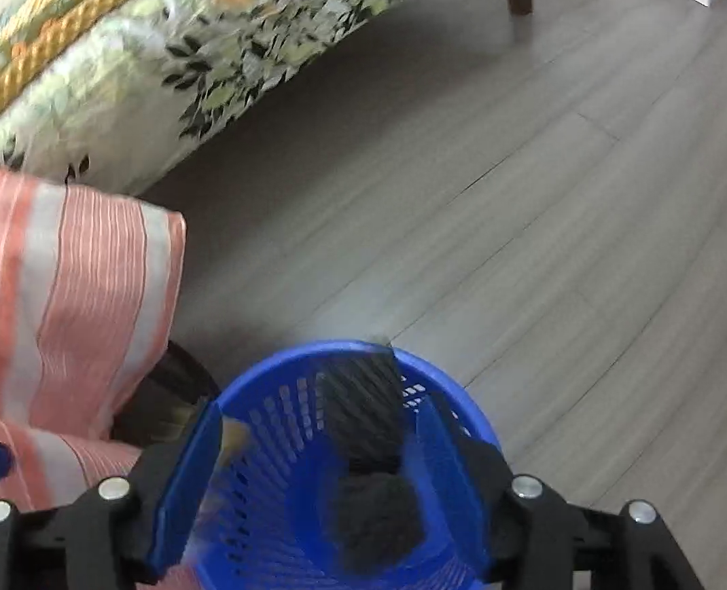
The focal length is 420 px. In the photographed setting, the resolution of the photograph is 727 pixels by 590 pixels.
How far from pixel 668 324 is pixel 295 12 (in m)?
0.71

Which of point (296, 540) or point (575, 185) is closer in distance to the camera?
point (296, 540)

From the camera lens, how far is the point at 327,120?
0.82 meters

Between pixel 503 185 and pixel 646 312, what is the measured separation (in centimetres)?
30.7

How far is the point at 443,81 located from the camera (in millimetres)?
786

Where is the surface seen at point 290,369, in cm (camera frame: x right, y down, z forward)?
(-6.0, 6.2, 34.1)

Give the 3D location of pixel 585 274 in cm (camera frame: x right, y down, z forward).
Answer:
(32.6, -3.1, 55.1)

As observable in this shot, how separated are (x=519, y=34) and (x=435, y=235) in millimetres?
617

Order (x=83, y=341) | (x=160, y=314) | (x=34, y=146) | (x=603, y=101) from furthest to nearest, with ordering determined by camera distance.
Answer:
(x=603, y=101), (x=34, y=146), (x=160, y=314), (x=83, y=341)

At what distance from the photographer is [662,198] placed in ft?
1.83

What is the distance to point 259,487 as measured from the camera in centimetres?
39.3

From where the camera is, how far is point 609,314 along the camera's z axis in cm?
51.9

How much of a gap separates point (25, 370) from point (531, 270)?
0.60m

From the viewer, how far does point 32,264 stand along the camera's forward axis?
8.75 inches

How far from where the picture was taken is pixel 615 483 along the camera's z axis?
426 mm

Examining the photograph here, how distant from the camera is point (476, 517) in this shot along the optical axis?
73 millimetres

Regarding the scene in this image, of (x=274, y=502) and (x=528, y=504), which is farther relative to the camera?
(x=274, y=502)

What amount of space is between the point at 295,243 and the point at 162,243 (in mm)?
358

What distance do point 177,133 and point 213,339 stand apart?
0.34m

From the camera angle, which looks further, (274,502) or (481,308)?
(481,308)

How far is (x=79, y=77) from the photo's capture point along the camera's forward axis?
405 mm

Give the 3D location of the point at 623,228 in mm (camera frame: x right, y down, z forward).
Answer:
(412, -105, 560)

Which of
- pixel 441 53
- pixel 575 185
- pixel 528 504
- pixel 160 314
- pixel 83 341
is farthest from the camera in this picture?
pixel 441 53
